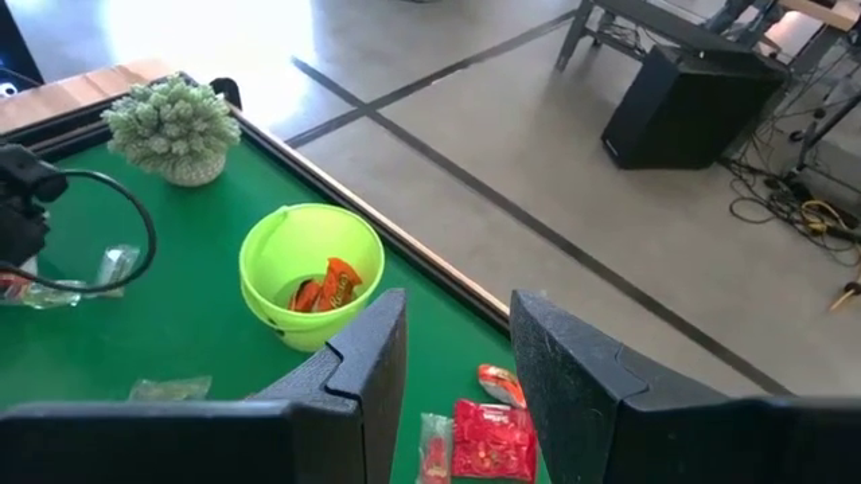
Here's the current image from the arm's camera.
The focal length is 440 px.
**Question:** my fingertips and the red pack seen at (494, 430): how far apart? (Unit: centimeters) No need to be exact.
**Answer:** 42 cm, roughly.

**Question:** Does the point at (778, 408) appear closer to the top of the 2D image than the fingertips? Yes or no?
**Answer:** No.

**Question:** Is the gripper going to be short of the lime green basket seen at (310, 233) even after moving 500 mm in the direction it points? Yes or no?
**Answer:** No.

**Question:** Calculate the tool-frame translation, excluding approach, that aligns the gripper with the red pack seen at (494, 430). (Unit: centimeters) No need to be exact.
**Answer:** The sideways and vertical offset from the gripper's axis to the red pack seen at (494, 430) is 6 cm right and 31 cm down.

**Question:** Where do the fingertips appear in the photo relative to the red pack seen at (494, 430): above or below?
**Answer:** The fingertips appear above the red pack seen at (494, 430) in the photo.

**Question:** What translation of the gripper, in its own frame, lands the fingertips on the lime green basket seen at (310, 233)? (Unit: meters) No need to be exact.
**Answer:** It's 0.15 m left, 0.12 m down and 0.39 m forward in the gripper's frame.

